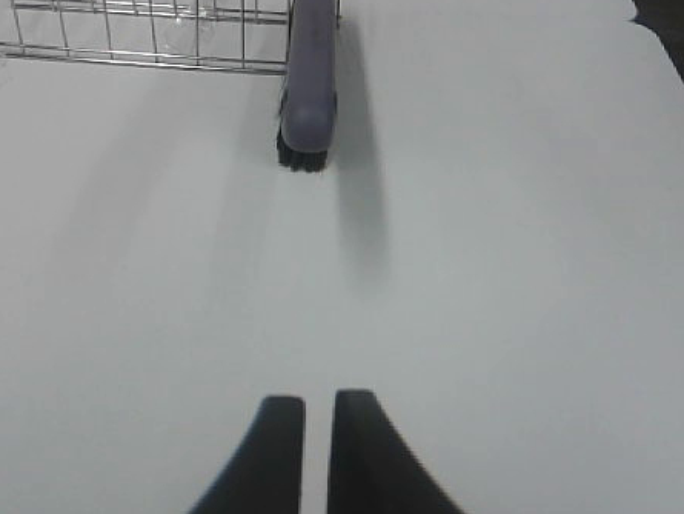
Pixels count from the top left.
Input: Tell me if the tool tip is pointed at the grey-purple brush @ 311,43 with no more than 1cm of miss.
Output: no
